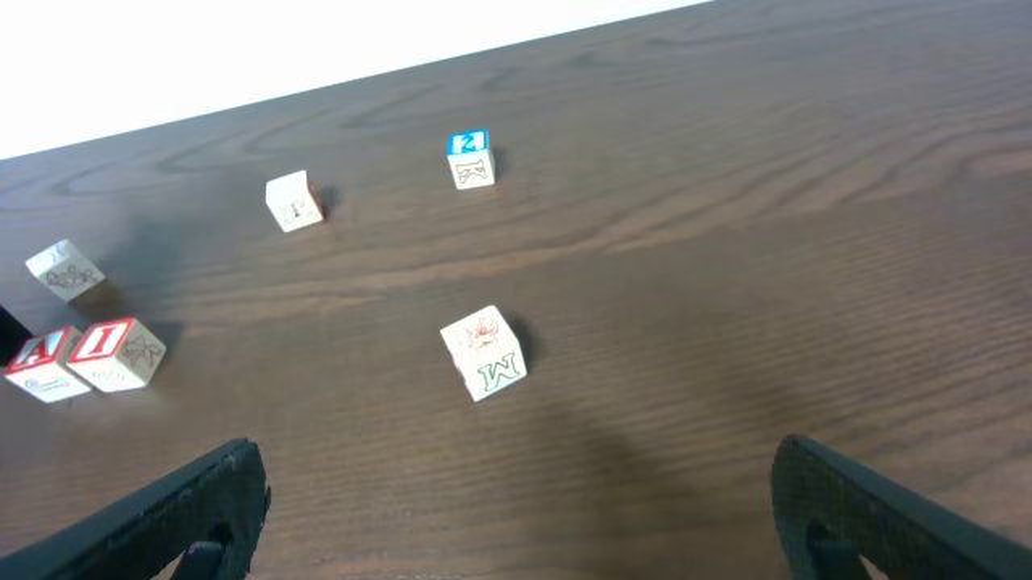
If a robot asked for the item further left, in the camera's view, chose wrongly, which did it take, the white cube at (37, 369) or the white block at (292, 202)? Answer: the white block
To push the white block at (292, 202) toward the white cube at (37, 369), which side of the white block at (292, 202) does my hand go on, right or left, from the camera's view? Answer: right
